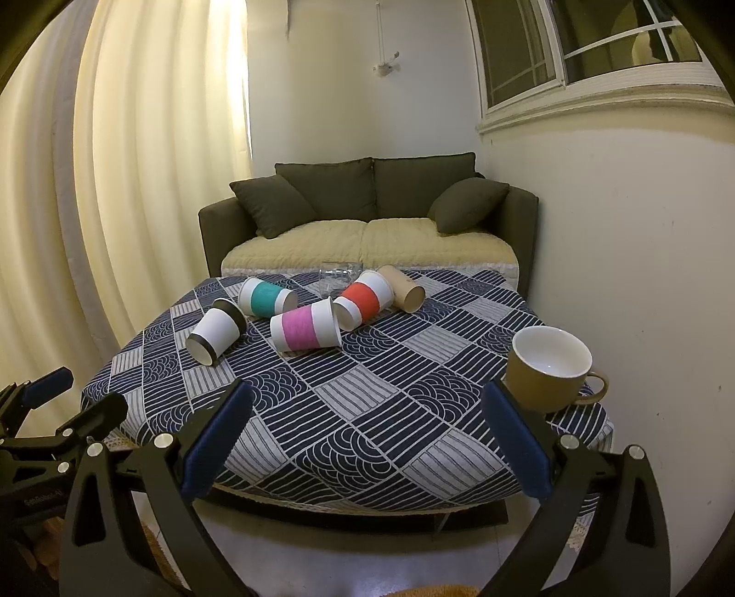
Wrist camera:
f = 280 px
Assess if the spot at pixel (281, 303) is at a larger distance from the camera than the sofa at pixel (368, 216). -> no
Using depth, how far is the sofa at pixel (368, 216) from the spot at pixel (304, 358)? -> The distance separating the sofa at pixel (368, 216) and the spot at pixel (304, 358) is roughly 46.4 inches.
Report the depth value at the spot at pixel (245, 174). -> The distance between the lens and the spot at pixel (245, 174) is 61.5 inches.
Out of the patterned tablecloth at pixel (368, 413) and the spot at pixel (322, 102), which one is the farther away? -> Comparing the spot at pixel (322, 102) and the patterned tablecloth at pixel (368, 413), the more distant object is the spot at pixel (322, 102).
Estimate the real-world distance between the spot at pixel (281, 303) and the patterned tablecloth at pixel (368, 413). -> A string stretched from the spot at pixel (281, 303) to the patterned tablecloth at pixel (368, 413) would measure 10.0 inches.
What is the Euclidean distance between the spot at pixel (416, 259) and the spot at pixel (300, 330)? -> The Euclidean distance from the spot at pixel (416, 259) to the spot at pixel (300, 330) measures 26.3 inches.
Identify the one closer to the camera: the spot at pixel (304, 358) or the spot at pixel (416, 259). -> Weighing the spot at pixel (304, 358) against the spot at pixel (416, 259) for camera distance, the nearer is the spot at pixel (304, 358).
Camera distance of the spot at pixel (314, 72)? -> The distance between the camera and the spot at pixel (314, 72) comes out to 48.4 inches.
